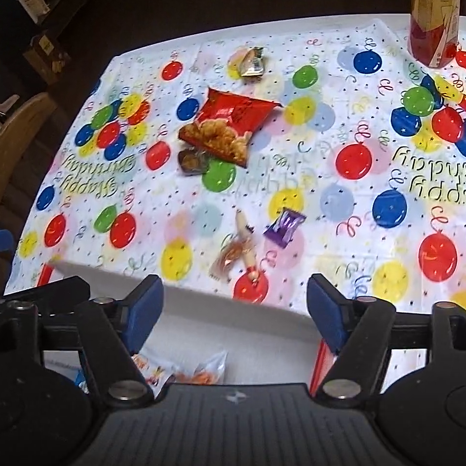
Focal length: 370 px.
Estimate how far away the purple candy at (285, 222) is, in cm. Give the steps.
Physical size ≈ 4.2 cm
Edges: (273, 242), (294, 211)
Size in the image = √((294 - 273)² + (242 - 211)²) = 37 px
Distance = focal length · physical size / size in the image = 370 · 4.2 / 37 = 42.0 cm
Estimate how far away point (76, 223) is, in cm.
48.8
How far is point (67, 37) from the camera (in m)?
2.467
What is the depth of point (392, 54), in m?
0.470
